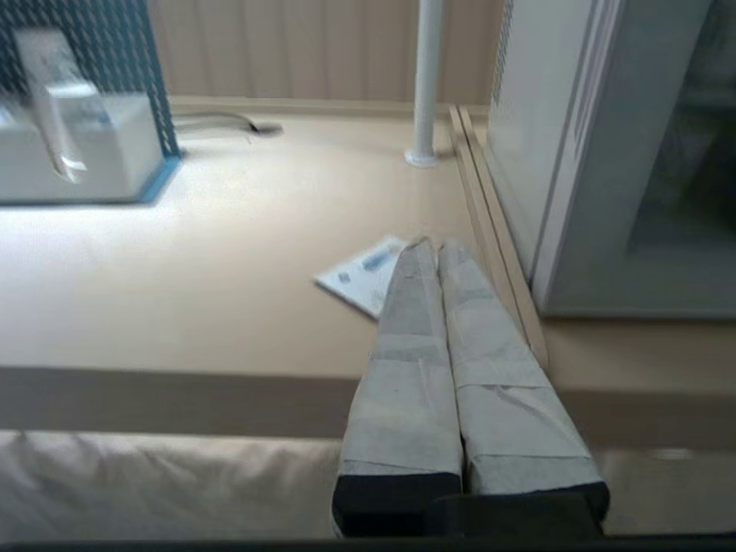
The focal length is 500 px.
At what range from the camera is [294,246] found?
607mm

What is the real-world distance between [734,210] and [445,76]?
587mm

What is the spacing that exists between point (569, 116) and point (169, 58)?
798 millimetres

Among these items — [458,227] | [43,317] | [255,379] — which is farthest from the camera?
[458,227]

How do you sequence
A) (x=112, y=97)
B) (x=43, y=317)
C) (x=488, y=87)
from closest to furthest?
1. (x=43, y=317)
2. (x=112, y=97)
3. (x=488, y=87)

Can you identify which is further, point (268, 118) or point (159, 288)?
point (268, 118)

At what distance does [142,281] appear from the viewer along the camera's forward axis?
54.9cm

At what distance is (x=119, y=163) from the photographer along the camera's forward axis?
65.9 cm

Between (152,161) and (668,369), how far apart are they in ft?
2.34

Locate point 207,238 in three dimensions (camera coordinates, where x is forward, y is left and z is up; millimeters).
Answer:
(621, 195, 45)

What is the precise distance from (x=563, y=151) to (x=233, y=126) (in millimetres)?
681

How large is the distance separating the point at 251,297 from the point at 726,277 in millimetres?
469

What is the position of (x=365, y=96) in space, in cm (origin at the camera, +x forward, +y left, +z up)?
(100.1, 0.5, 35.5)

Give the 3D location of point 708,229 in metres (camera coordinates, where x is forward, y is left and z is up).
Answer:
(0.547, -0.385, 0.053)

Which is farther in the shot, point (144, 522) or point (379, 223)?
point (144, 522)

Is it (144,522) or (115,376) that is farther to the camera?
(144,522)

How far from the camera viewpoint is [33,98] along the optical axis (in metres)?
0.69

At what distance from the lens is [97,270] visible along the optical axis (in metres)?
0.57

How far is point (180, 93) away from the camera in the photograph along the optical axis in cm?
98.4

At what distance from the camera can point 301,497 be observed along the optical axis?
72.3cm

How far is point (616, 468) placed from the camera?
2.262 ft

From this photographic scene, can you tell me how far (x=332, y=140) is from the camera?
89.3cm

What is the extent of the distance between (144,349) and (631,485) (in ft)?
2.19
